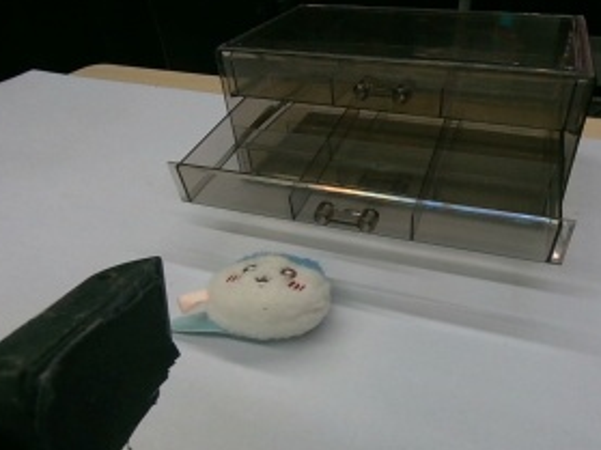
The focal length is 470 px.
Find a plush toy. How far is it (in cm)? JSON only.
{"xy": [263, 296], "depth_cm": 22.9}
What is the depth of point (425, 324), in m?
0.26
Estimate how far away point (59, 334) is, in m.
0.06
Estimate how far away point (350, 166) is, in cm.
31.3
